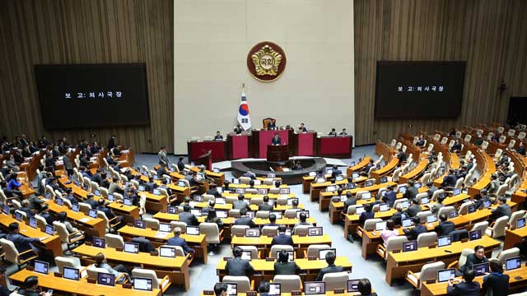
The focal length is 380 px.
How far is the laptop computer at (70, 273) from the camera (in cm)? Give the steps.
Edges: (62, 273), (80, 273)
Physical size: about 30.9 cm
Apparent size = 80 - 62 = 18 px
Distance from the camera = focal length * physical size / apparent size = 380 * 30.9 / 18 = 652.3 cm
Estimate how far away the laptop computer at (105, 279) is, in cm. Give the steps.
Edges: (97, 279), (115, 279)
Physical size: about 30.5 cm
Apparent size = 115 - 97 = 18 px
Distance from the camera = focal length * physical size / apparent size = 380 * 30.5 / 18 = 643.9 cm
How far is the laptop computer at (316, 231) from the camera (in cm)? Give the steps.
Edges: (307, 231), (323, 231)
Physical size: about 33.9 cm
Apparent size = 323 - 307 = 16 px
Distance from the camera = focal length * physical size / apparent size = 380 * 33.9 / 16 = 805.1 cm
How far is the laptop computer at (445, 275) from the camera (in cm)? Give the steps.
Edges: (437, 275), (455, 275)
Physical size: about 30.1 cm
Apparent size = 455 - 437 = 18 px
Distance from the camera = focal length * physical size / apparent size = 380 * 30.1 / 18 = 635.4 cm
